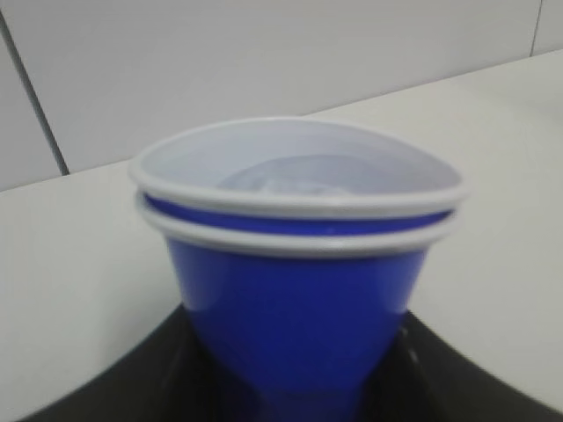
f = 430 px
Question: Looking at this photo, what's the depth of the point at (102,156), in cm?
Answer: I'd say 29.5 cm.

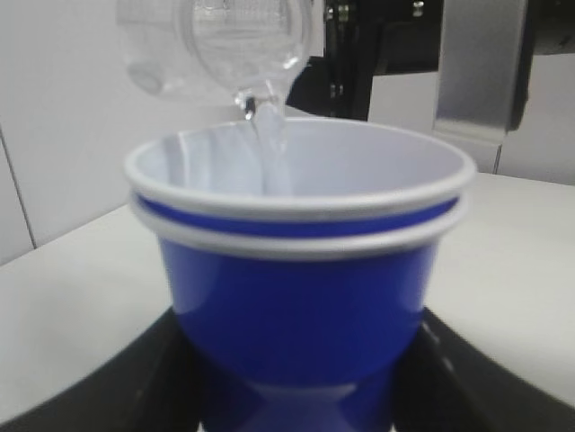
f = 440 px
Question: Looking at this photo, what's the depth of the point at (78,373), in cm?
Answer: I'd say 28.3 cm.

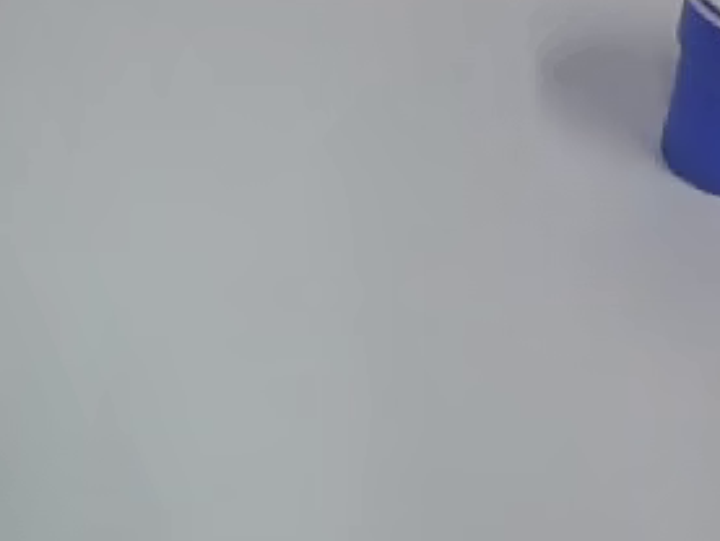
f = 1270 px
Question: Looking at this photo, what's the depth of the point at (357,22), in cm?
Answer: I'd say 56.8 cm.

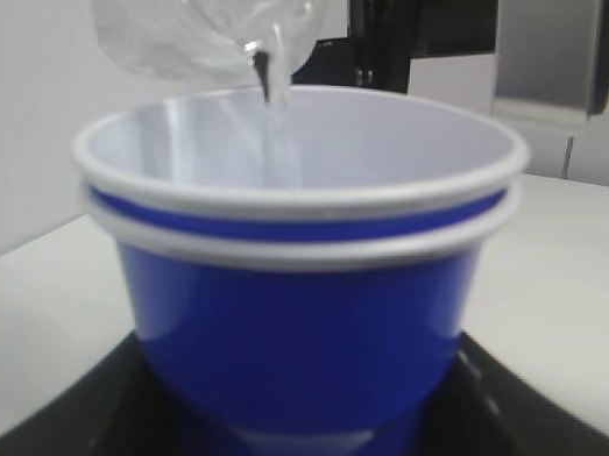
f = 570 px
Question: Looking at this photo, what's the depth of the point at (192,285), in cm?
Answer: I'd say 6.7 cm.

